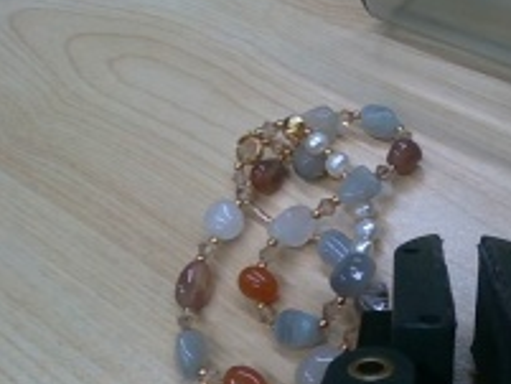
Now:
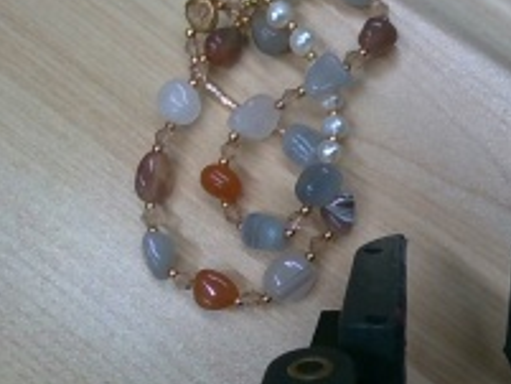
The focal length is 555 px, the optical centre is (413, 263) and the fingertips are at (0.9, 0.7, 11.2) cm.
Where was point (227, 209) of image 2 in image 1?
[262, 311]
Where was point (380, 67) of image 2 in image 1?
[407, 184]
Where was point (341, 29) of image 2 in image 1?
[371, 158]
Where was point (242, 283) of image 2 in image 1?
[273, 381]
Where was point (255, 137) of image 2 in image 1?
[292, 245]
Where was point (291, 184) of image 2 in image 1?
[325, 283]
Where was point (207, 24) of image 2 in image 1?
[253, 156]
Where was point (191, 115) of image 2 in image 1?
[234, 231]
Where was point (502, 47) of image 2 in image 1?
out of view
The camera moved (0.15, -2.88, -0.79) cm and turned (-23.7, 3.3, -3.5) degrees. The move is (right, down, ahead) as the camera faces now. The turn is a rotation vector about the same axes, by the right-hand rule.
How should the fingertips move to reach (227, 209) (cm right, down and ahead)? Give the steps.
In image 1: (262, 311)
Lens distortion: small
With the camera's turn undone = (262, 311) rotated by (23.7, -3.3, 3.5) degrees = (222, 62)
Parallax in y = 62 - 209 = -147 px
Pixels from centre = 62 - 263 = -201 px
Depth = (focal length · move down - pixels from centre · move ahead) / parallax = (555 · (-2.88) - (-201) · (-0.79)) / (-147) = (-1598.4 - 158.79) / (-147) = -1757.19 / (-147) = 12.0 cm
Right of the camera = (x - centre x) · depth / focal length = (227 - 413) · 12.0 / 555 = -4.0 cm
Down from the camera = (y - centre y) · depth / focal length = (209 - 263) · 12.0 / 555 = -1.2 cm
Offset = (right, down, depth) - fingertips = (-4.0, -1.2, 12.0) - (0.9, 0.7, 11.2) = (-4.9, -1.9, 0.8) cm
Between the fingers? maybe
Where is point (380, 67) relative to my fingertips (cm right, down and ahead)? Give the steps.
In image 1: (407, 184)
Lens distortion: small
With the camera's turn undone = (407, 184) rotated by (23.7, -3.3, 3.5) degrees = (384, -83)
Parallax in y = -83 - 67 = -150 px
Pixels from centre = -83 - 263 = -346 px
Depth = (focal length · move down - pixels from centre · move ahead) / parallax = (555 · (-2.88) - (-346) · (-0.79)) / (-150) = (-1598.4 - 273.34) / (-150) = -1871.74 / (-150) = 12.5 cm
Right of the camera = (x - centre x) · depth / focal length = (380 - 413) · 12.5 / 555 = -0.7 cm
Down from the camera = (y - centre y) · depth / focal length = (67 - 263) · 12.5 / 555 = -4.4 cm
Offset = (right, down, depth) - fingertips = (-0.7, -4.4, 12.5) - (0.9, 0.7, 11.2) = (-1.6, -5.1, 1.3) cm
Between the fingers? no
